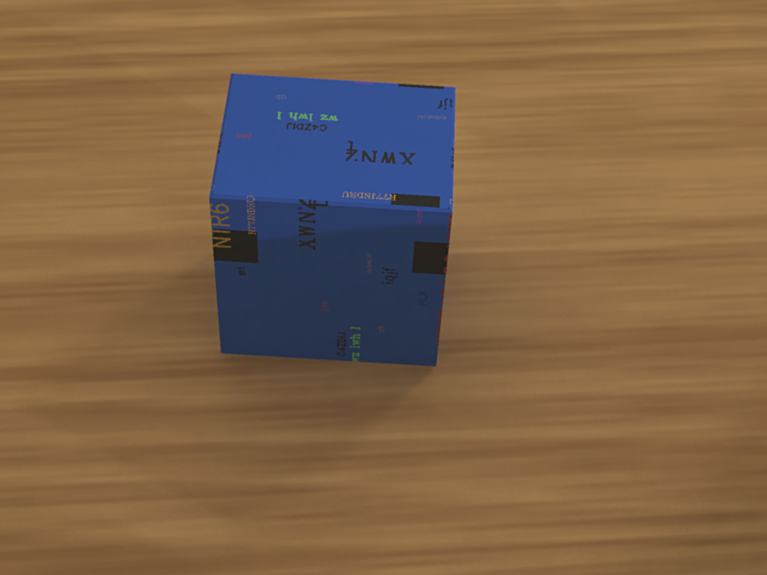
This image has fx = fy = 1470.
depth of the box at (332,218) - 38 centimetres
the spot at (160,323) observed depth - 44 centimetres
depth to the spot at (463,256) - 46 centimetres
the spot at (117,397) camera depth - 42 centimetres
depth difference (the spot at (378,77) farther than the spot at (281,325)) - 9 centimetres
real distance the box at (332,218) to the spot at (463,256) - 8 centimetres
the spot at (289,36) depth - 52 centimetres
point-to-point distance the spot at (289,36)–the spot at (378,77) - 4 centimetres
